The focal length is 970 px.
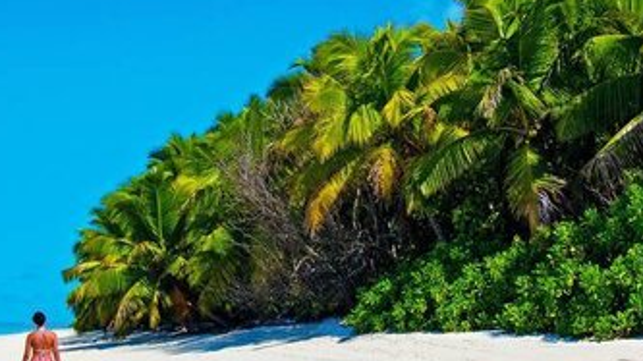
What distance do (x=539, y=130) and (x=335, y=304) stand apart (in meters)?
8.14

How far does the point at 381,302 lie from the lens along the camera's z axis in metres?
19.2

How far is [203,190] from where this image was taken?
92.7 ft

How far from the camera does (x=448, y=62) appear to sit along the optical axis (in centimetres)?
2022

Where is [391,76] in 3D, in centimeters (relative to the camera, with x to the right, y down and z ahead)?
(145, -220, 2062)

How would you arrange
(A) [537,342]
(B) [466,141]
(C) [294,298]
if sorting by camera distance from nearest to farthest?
(A) [537,342]
(B) [466,141]
(C) [294,298]

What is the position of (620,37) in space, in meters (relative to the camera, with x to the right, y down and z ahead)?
(4.72, -2.27, 15.73)

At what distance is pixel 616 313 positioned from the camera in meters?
13.6

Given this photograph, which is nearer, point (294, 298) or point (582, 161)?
point (582, 161)

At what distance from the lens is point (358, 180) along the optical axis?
20406 mm

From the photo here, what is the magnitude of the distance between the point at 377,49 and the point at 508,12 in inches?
124

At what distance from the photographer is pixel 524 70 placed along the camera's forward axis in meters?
17.8

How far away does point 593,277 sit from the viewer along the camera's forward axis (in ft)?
45.0

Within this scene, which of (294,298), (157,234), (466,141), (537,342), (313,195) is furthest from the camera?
(157,234)

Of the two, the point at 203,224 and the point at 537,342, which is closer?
the point at 537,342

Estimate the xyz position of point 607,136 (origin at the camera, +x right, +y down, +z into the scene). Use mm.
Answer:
(4856, -767, 17000)

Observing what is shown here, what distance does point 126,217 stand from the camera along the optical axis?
3134cm

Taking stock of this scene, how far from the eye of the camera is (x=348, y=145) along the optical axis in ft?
66.0

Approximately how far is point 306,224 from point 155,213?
9536 millimetres

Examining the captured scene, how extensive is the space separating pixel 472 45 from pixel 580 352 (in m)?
8.66

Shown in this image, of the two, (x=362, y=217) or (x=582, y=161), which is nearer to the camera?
(x=582, y=161)

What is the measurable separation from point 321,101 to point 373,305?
438 cm

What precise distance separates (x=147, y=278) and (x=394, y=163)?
13402 millimetres
